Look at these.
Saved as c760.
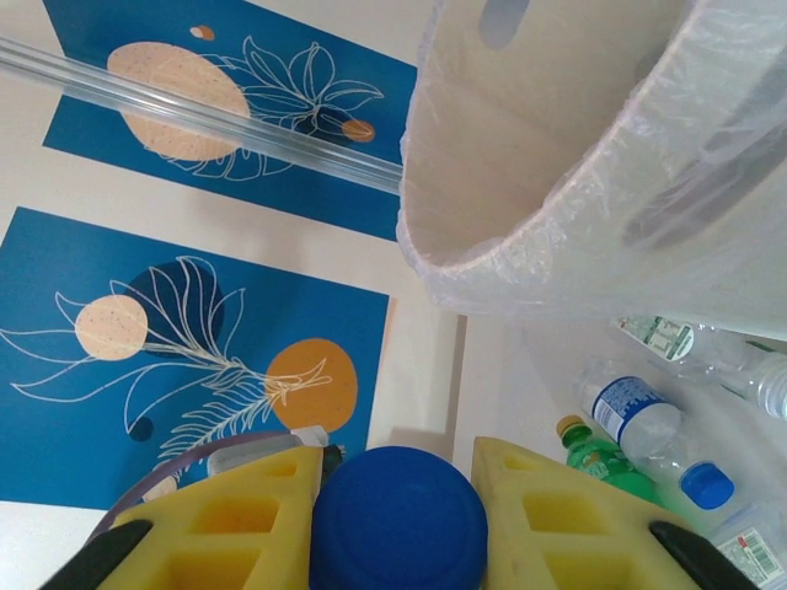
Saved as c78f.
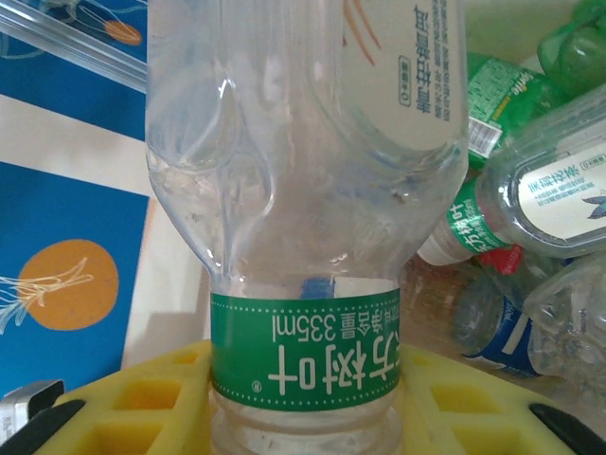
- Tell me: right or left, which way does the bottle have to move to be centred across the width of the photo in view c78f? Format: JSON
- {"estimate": "left"}
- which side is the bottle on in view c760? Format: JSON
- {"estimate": "right"}
